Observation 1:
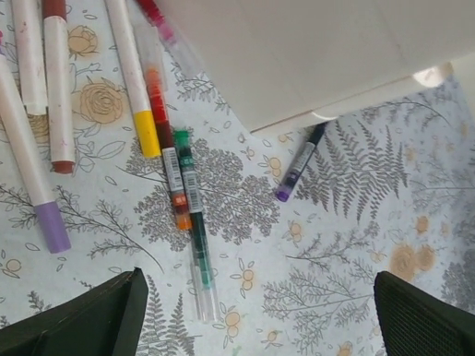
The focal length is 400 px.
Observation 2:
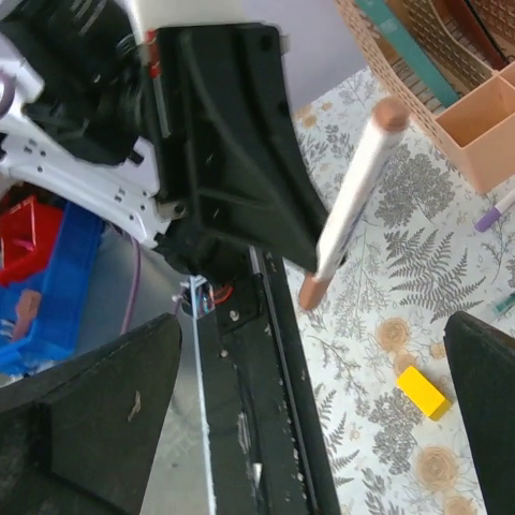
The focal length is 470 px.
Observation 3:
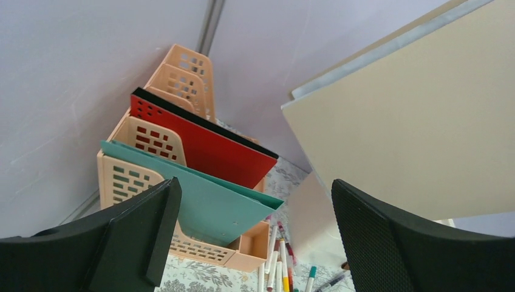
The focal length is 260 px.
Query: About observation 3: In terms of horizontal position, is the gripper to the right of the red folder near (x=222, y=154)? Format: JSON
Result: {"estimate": true}
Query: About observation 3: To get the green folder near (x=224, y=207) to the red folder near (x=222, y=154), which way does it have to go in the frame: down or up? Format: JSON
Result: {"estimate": "up"}
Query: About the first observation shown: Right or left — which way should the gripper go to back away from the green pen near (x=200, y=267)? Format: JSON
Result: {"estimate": "right"}
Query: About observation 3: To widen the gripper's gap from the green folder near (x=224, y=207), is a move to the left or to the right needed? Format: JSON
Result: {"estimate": "right"}
